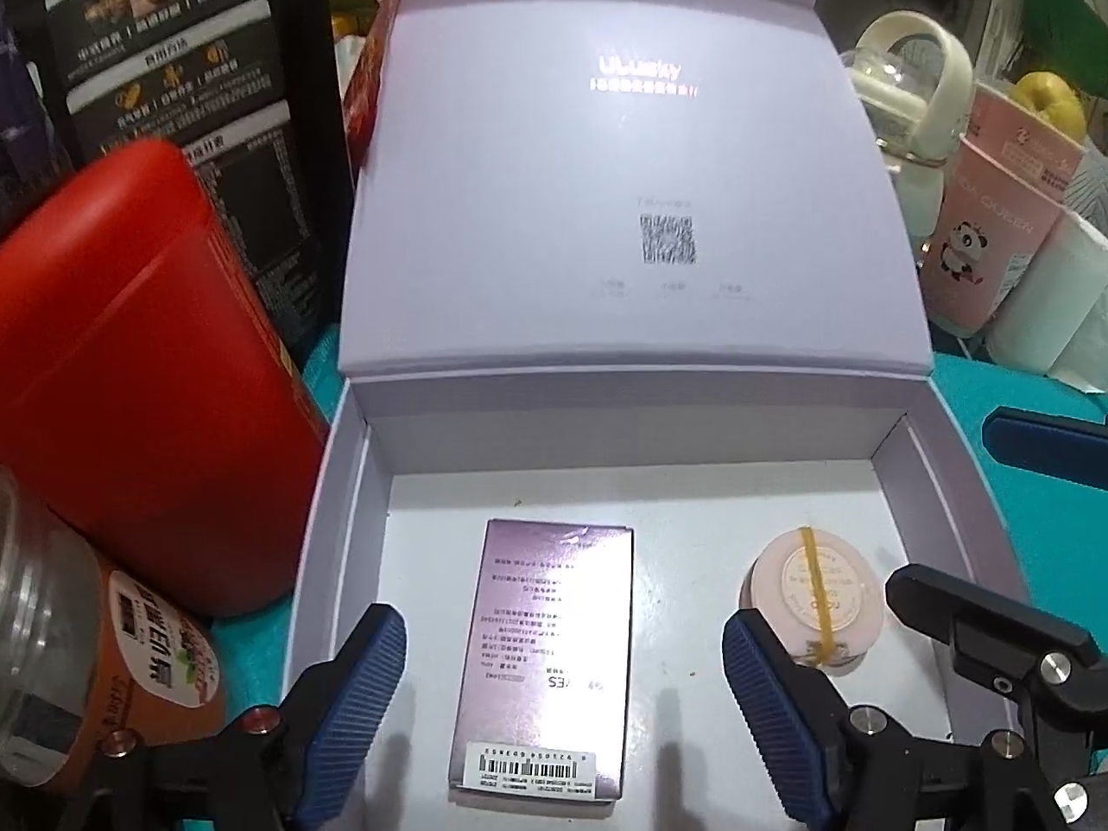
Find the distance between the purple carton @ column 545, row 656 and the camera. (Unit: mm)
The depth is 152 millimeters.
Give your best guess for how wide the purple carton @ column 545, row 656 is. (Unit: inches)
2.0 inches or so.
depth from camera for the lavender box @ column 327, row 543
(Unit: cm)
It's 14.1 centimeters away.
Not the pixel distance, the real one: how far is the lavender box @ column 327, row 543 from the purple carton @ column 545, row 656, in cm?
Just about 7.2 centimeters.
